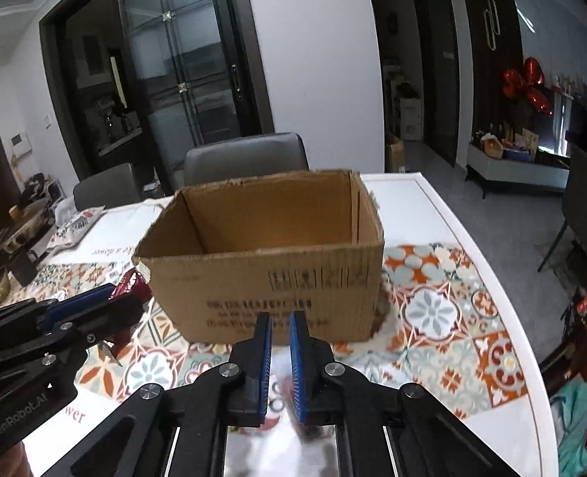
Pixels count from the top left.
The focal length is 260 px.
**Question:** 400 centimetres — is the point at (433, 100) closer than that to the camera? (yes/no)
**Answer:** Yes.

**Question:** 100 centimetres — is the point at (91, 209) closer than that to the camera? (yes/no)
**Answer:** Yes.

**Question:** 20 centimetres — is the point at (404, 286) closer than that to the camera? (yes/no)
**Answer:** No.

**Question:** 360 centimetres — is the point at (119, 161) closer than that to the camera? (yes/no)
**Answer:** Yes.

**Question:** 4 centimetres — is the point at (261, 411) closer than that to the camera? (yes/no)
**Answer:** No.

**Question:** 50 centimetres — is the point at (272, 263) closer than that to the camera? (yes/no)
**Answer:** Yes.

